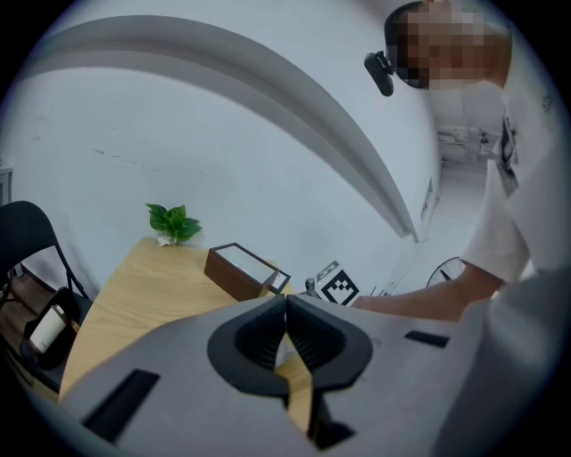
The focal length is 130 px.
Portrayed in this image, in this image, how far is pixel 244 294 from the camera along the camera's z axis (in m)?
0.348

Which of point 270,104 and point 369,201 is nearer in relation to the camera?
point 270,104

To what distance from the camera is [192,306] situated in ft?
0.878

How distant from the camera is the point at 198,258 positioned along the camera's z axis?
45.2 cm

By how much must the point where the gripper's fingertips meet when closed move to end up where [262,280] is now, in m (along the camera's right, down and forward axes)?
(-0.071, 0.090, 0.242)

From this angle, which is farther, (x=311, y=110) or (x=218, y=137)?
(x=311, y=110)

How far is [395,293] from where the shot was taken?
181.3 centimetres

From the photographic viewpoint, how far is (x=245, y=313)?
0.071m

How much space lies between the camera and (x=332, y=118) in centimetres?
49.0

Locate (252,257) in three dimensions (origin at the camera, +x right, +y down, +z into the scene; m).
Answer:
(-0.119, 0.104, 0.471)

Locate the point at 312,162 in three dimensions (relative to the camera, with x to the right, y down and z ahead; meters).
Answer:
(0.130, -0.320, 0.611)

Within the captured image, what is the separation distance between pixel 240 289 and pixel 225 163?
44.3 cm

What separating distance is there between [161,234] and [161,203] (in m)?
0.118

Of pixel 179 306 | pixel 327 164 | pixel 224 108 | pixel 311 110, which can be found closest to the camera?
pixel 179 306

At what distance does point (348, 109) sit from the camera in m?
0.411

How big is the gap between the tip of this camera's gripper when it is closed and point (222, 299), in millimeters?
332

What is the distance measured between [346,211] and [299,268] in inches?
18.63

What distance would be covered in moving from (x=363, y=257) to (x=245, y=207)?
114.1cm

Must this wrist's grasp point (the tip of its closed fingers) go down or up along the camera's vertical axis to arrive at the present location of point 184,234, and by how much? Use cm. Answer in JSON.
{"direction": "up", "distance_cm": 3.2}

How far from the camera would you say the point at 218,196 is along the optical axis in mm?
489

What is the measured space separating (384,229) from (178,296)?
1589 millimetres

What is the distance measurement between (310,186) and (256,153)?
298mm

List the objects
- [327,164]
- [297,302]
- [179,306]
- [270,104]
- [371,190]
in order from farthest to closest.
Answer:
1. [371,190]
2. [327,164]
3. [270,104]
4. [179,306]
5. [297,302]

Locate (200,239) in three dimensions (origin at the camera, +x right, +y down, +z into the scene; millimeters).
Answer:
(-358, 47, 508)

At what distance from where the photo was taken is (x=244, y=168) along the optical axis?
19.41 inches

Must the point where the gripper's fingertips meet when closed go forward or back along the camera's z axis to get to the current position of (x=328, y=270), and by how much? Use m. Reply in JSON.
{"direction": "forward", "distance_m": 0.137}

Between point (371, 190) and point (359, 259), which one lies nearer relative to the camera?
point (371, 190)
